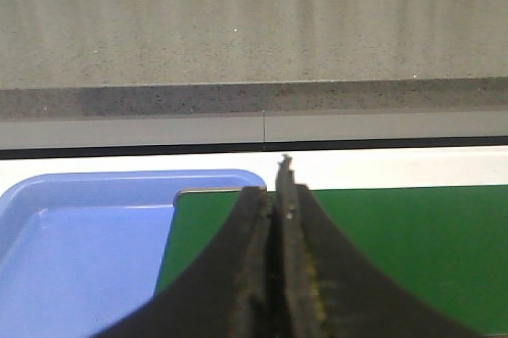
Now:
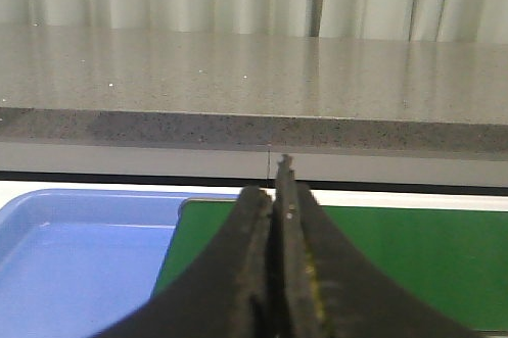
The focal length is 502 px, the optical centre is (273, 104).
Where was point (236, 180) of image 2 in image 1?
[230, 145]
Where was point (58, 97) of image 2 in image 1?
[41, 72]
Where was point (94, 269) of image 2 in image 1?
[96, 259]
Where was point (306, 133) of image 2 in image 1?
[300, 97]
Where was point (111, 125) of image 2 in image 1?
[99, 100]
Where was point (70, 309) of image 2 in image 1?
[75, 307]
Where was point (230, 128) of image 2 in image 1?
[222, 96]
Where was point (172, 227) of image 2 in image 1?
[170, 210]
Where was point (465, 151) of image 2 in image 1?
[464, 105]
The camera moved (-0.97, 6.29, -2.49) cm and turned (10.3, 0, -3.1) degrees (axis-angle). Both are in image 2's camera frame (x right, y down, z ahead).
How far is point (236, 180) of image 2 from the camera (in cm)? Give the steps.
Same point in image 1: (230, 145)
Lens distortion: small
With the camera's turn undone = (230, 145) rotated by (-10.3, 0, 3.1) degrees = (224, 236)
Parallax in y = 236 - 180 = 56 px
Pixels from centre = 236 - 104 = 132 px
Depth = (focal length * move down - pixels from centre * move ahead) / parallax = (502 * 6.29 - 132 * (-2.49)) / 56 = (3157.58 - (-328.68)) / 56 = 3486.26 / 56 = 62.3 cm
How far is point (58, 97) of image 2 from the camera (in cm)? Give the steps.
Same point in image 1: (41, 72)
Lens distortion: small
With the camera's turn undone = (41, 72) rotated by (-10.3, 0, 3.1) degrees = (40, 150)
Parallax in y = 150 - 97 = 53 px
Pixels from centre = 150 - 104 = 46 px
Depth = (focal length * move down - pixels from centre * move ahead) / parallax = (502 * 6.29 - 46 * (-2.49)) / 53 = (3157.58 - (-114.54)) / 53 = 3272.12 / 53 = 61.7 cm
